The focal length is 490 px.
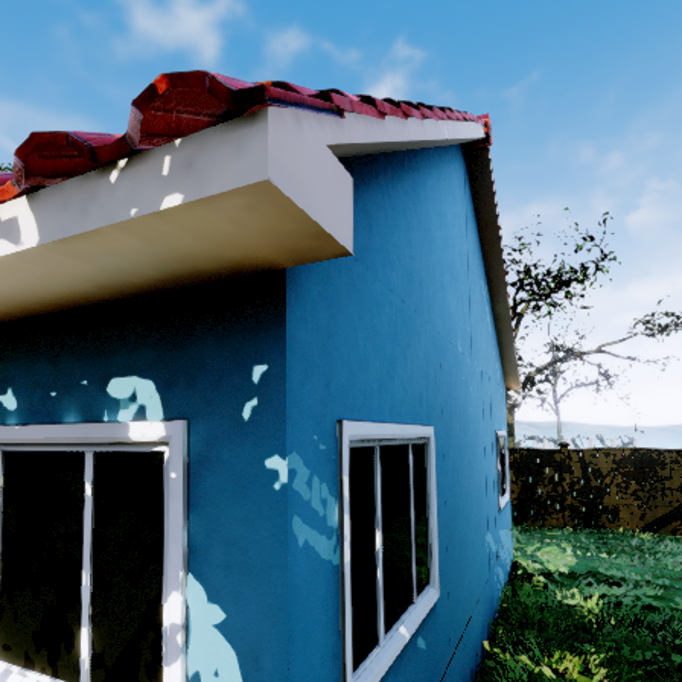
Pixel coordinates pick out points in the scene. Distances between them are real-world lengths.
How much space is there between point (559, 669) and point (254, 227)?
6.34 metres

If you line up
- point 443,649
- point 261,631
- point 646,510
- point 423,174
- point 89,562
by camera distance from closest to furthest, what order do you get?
point 261,631, point 89,562, point 443,649, point 423,174, point 646,510

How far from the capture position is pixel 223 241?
5.61 feet

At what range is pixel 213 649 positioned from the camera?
1.84m

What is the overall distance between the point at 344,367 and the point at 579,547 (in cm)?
1226

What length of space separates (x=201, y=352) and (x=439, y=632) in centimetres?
330

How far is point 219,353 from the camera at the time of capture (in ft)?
6.77

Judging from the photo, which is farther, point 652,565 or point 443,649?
point 652,565

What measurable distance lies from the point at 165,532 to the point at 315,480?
2.34ft

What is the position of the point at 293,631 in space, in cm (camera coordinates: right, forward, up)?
(-19, 176, -112)

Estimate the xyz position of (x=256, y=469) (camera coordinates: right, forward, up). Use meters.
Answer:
(-0.35, 1.90, -0.52)

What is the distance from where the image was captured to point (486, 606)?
6.39 metres

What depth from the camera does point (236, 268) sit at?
1980 mm

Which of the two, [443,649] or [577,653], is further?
[577,653]

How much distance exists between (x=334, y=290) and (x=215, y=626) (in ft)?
5.29

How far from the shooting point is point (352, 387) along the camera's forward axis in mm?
2565

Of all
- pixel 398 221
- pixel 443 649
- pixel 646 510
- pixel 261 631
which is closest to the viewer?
pixel 261 631

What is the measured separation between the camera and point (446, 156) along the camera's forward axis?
5826mm

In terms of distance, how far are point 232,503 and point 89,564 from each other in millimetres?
917

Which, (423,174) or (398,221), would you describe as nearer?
(398,221)

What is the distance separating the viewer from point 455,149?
6494mm

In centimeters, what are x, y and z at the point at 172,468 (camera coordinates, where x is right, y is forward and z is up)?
(-74, 203, -56)

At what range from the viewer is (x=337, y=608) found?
2139 millimetres
